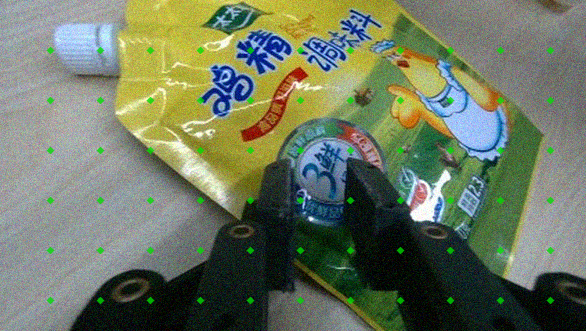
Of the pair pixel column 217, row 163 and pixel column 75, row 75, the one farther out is pixel column 75, row 75.
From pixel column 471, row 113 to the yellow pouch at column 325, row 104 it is 8 cm.
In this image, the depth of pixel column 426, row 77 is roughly 14 cm.
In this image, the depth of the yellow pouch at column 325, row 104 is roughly 11 cm.
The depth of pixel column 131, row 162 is 12 cm.
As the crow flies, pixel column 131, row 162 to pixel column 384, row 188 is 10 cm.
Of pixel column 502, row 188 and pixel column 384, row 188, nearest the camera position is pixel column 384, row 188.
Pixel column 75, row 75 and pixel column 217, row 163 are 9 cm apart.
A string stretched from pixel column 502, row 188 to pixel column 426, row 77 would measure 6 cm.
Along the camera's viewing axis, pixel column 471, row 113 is 14 cm out.
